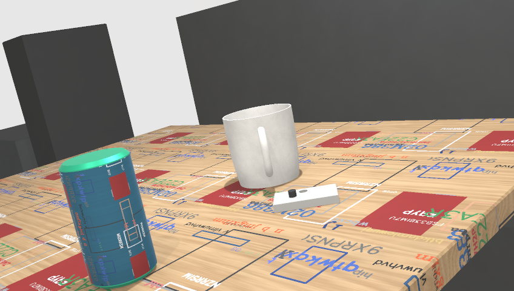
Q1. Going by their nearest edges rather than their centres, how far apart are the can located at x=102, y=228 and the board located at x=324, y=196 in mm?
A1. 149 mm

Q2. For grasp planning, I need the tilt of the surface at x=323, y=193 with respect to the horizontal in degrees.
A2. 1 deg

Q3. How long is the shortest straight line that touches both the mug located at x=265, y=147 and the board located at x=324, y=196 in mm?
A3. 37 mm

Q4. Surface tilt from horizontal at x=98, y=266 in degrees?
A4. 90 deg

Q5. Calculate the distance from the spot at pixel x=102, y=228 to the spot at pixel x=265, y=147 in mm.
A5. 251 mm

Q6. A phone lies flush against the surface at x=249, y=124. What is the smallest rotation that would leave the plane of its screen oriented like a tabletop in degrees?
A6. 90 deg

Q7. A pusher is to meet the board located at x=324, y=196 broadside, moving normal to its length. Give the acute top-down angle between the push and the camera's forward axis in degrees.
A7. 5 deg

